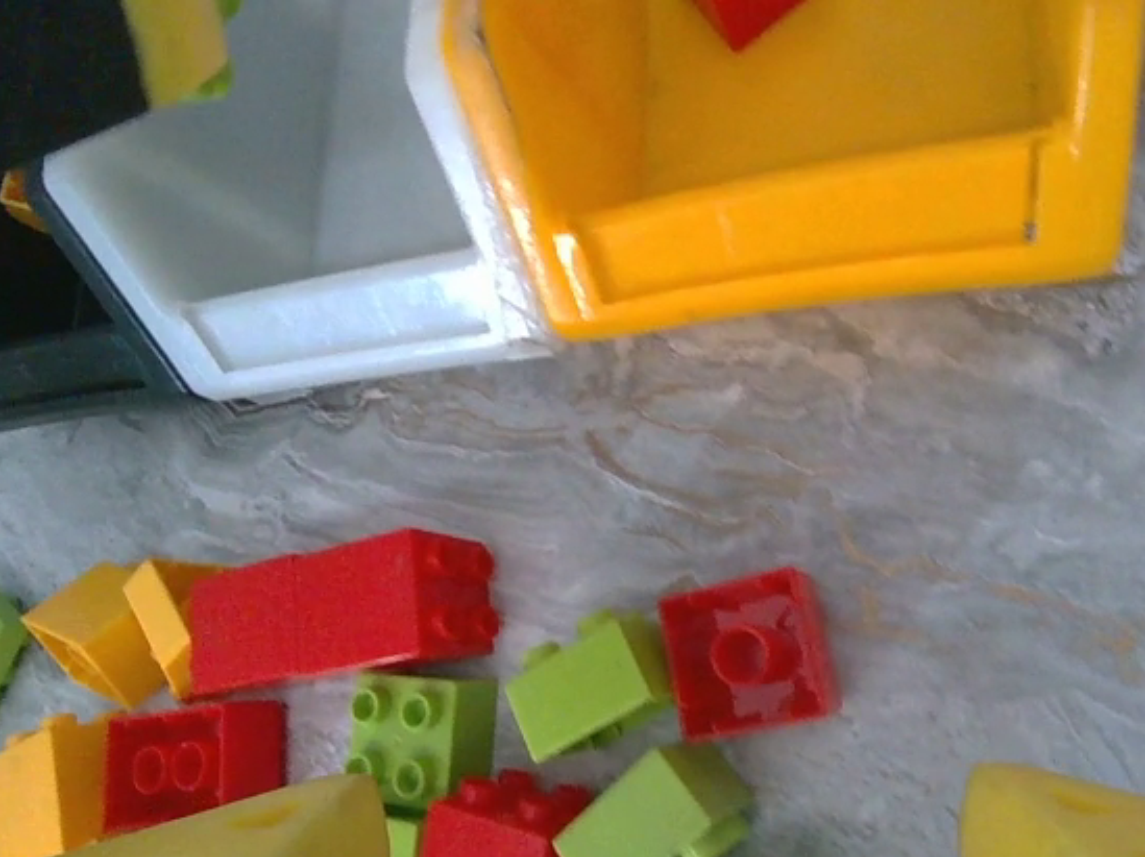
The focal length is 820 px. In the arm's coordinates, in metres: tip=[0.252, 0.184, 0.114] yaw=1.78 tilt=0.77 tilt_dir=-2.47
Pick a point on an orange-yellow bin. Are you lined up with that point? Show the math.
Orange-yellow bin: at (783, 197)
Spot straight below the gripper: (849, 751)
Error right in the image ≈ 0.005 m (as if seen from straight overhead; perspective puts the point's pixel left of the landing spot)
Error up in the image ≈ 0.108 m
Image right, in the arm's axes = (cos(yaw), sin(yaw)) = (cos(1.78), sin(1.78)) = (-0.208, 0.978)
Image up, in the arm's axes = (-sin(yaw), cos(yaw)) = (-0.978, -0.208)
Move = error right × image right + error up × image up = 0.005 × (-0.208, 0.978) + 0.108 × (-0.978, -0.208) = (-0.107, -0.018) m
Target = tip + move = (0.252, 0.184) + (-0.107, -0.018) = (0.145, 0.166) m
Length of the move = √((-0.107)² + (-0.018)²) = 0.109 m
Lined up (within 0.02 m)? 0.109 ≥ 0.02, so no
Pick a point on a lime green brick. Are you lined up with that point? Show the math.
Lime green brick: at (672, 814)
Spot straight below the gripper: (849, 751)
Error right in the image ≈ -0.030 m
Error up in the image ≈ -0.011 m
Image right, in the arm's axes = (cos(yaw), sin(yaw)) = (cos(1.78), sin(1.78)) = (-0.208, 0.978)
Image up, in the arm's axes = (-sin(yaw), cos(yaw)) = (-0.978, -0.208)
Move = error right × image right + error up × image up = -0.030 × (-0.208, 0.978) + (-0.011) × (-0.978, -0.208) = (0.017, -0.027) m
Target = tip + move = (0.252, 0.184) + (0.017, -0.027) = (0.269, 0.157) m
Length of the move = √(0.017² + (-0.027)²) = 0.032 m
Lined up (within 0.02 m)? 0.032 ≥ 0.02, so no
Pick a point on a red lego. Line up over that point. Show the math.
Red lego: at (195, 760)
Spot straight below the gripper: (849, 751)
Error right in the image ≈ -0.181 m
Error up in the image ≈ -0.004 m
Image right, in the arm's axes = (cos(yaw), sin(yaw)) = (cos(1.78), sin(1.78)) = (-0.208, 0.978)
Image up, in the arm's axes = (-sin(yaw), cos(yaw)) = (-0.978, -0.208)
Move = error right × image right + error up × image up = -0.181 × (-0.208, 0.978) + (-0.004) × (-0.978, -0.208) = (0.042, -0.176) m
Target = tip + move = (0.252, 0.184) + (0.042, -0.176) = (0.294, 0.008) m
Length of the move = √(0.042² + (-0.176)²) = 0.181 m
Lined up to begin with (within 0.02 m)? 0.181 ≥ 0.02, so no
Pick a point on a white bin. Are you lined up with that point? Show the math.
White bin: at (278, 230)
Spot straight below the gripper: (849, 751)
Error right in the image ≈ -0.164 m
Error up in the image ≈ 0.157 m
Image right, in the arm's axes = (cos(yaw), sin(yaw)) = (cos(1.78), sin(1.78)) = (-0.208, 0.978)
Image up, in the arm's axes = (-sin(yaw), cos(yaw)) = (-0.978, -0.208)
Move = error right × image right + error up × image up = -0.164 × (-0.208, 0.978) + 0.157 × (-0.978, -0.208) = (-0.119, -0.193) m
Target = tip + move = (0.252, 0.184) + (-0.119, -0.193) = (0.133, -0.009) m
Length of the move = √((-0.119)² + (-0.193)²) = 0.227 m
Lined up (within 0.02 m)? 0.227 ≥ 0.02, so no
